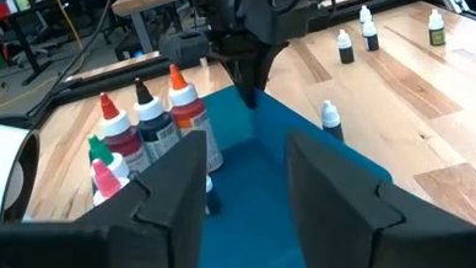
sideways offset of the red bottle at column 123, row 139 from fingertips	Left by 94 millimetres
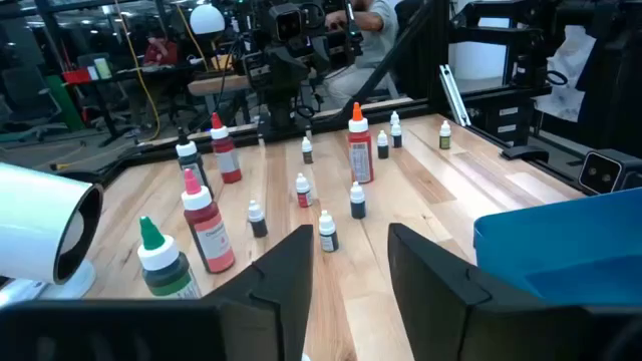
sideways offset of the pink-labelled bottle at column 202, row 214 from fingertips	Left by 133 millimetres
